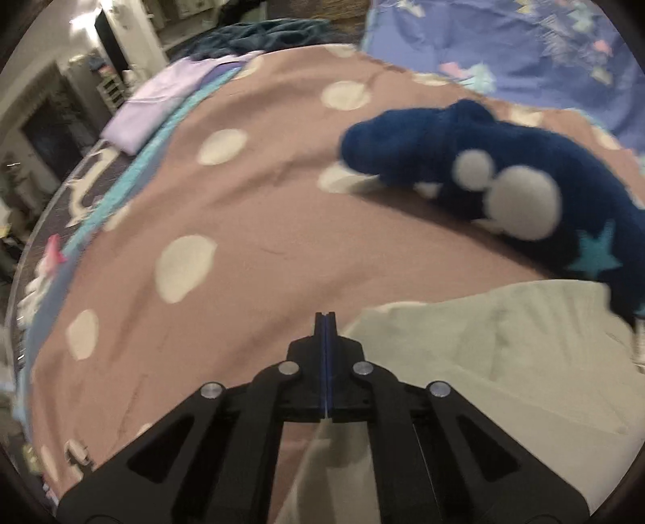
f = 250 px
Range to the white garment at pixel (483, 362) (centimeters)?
9.9 centimeters

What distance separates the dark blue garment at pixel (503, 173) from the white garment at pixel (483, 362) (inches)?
5.0 inches

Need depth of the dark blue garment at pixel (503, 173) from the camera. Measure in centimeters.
13.3 centimeters

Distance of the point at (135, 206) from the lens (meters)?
0.254 meters

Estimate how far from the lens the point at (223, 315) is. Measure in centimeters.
15.5 centimeters

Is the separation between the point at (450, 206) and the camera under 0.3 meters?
Yes

